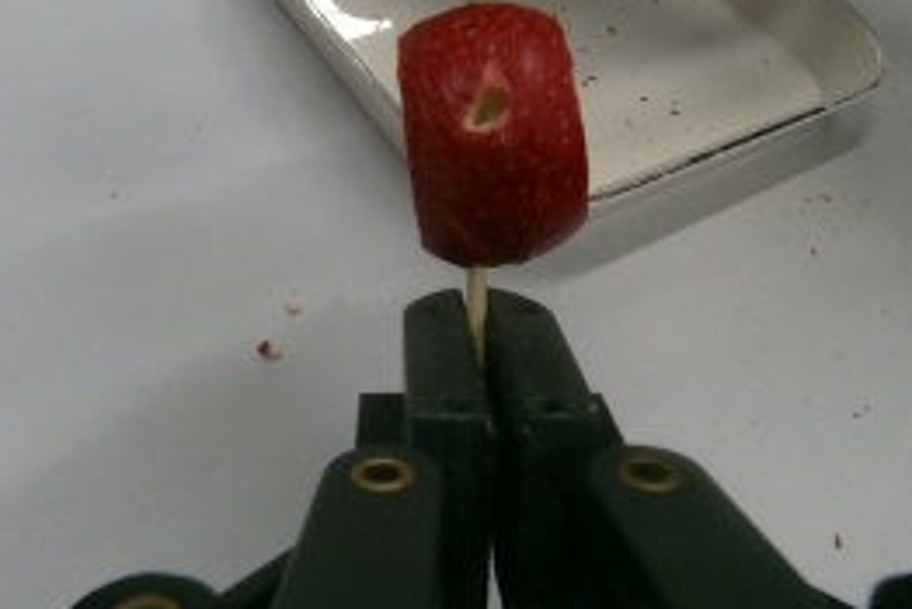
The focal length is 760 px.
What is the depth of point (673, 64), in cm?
21.2
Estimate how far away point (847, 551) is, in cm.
13.7
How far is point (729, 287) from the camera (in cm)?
17.0
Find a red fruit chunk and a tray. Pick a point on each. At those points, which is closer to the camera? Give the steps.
Red fruit chunk: pixel (492, 120), depth: about 7.7 cm
Tray: pixel (722, 53), depth: about 22.0 cm
Compare the depths: 7.7 < 22.0
Answer: red fruit chunk
